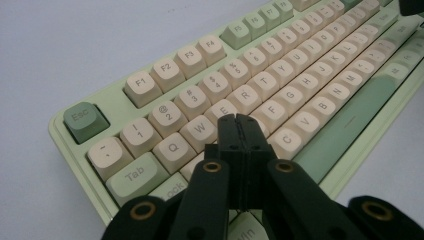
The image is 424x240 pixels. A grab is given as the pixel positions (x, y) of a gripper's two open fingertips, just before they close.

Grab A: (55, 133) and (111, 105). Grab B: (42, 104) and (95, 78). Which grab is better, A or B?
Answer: A

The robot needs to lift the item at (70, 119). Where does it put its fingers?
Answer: [[52, 142], [116, 104]]

